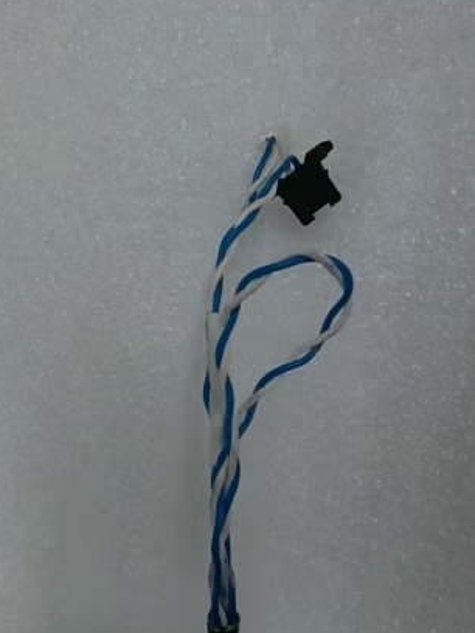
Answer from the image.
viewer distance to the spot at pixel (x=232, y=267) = 12.1 centimeters
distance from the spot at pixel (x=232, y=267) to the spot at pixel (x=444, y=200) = 4.2 centimeters
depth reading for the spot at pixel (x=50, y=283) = 12.5 centimeters
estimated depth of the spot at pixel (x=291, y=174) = 11.8 centimeters
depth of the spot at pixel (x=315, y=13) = 11.9 centimeters
